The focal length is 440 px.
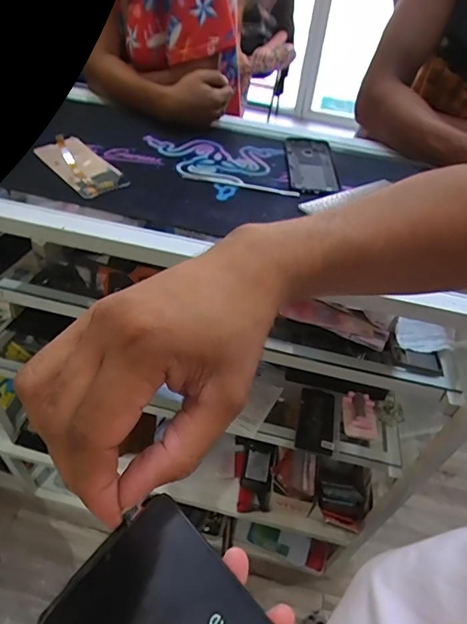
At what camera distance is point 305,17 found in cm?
192.5

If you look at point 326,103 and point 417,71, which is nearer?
point 417,71

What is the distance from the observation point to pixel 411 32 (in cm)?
63.0

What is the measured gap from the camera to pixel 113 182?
0.580 meters

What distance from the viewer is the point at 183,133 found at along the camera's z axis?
698 mm

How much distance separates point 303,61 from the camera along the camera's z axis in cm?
207.2

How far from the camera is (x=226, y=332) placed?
19.2 cm

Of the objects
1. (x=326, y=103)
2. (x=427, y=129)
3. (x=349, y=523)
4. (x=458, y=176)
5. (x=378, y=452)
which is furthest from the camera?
(x=326, y=103)

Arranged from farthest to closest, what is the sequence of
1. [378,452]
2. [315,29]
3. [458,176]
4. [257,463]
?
[315,29] > [257,463] > [378,452] > [458,176]

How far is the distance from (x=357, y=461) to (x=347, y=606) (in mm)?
532

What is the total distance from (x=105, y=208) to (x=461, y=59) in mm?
553

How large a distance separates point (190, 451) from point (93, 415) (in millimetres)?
46

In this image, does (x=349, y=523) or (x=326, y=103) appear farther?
(x=326, y=103)

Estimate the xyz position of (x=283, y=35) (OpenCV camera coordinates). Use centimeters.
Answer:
(22.2, -121.9, 192.6)

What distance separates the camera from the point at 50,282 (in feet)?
3.401

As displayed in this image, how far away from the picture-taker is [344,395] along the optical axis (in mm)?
932

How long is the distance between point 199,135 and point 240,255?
1.767ft

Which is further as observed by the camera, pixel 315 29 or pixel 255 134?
pixel 315 29

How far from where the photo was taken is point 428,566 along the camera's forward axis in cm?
28.3

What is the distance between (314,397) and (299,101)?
1.972m

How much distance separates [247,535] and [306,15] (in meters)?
2.030

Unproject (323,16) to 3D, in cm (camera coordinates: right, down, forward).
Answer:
(41.7, -136.2, 201.6)

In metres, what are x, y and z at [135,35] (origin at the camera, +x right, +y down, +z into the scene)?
(-0.157, -0.444, 0.704)
